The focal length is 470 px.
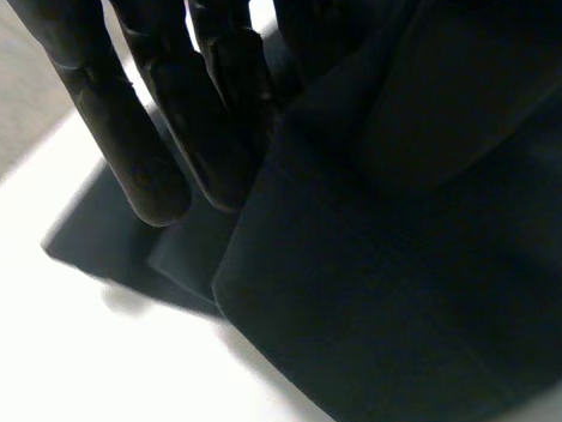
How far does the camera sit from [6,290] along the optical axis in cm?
37.4

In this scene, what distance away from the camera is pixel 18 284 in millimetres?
368

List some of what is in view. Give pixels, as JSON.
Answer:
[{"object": "bare table", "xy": [83, 403]}, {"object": "garment", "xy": [453, 259]}]

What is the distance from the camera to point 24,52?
640mm

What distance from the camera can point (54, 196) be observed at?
18.31 inches

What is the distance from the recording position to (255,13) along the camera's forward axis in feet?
1.586
